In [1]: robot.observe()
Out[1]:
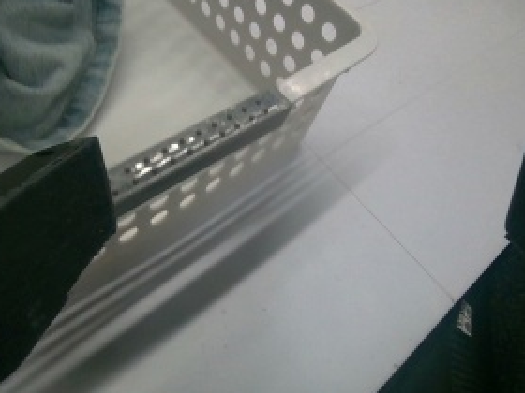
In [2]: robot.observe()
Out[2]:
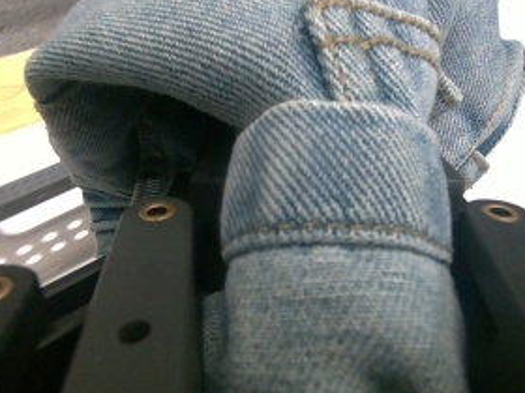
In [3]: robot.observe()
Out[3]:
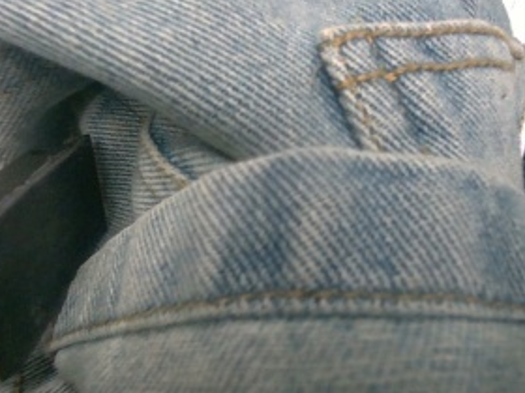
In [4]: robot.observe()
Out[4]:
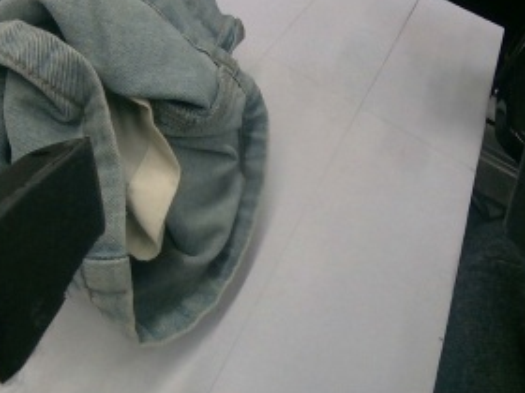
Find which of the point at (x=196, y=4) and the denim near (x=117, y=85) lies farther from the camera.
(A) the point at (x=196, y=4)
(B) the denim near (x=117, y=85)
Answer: (A)
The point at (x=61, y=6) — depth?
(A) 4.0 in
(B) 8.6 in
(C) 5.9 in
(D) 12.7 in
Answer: (C)
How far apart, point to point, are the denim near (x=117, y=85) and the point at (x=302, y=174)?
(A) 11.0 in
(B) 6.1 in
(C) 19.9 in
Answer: (B)
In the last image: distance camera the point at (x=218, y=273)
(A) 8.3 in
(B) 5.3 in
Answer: (A)
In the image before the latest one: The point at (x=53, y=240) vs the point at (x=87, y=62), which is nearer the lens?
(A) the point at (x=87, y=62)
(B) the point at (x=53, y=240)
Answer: (A)
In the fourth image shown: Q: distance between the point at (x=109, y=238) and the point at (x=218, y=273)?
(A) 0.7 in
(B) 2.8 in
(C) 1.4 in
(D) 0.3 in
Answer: (B)
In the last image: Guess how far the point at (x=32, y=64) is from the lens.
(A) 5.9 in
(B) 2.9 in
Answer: (A)
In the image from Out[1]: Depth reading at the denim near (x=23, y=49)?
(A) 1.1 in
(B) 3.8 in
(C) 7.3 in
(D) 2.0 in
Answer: (C)
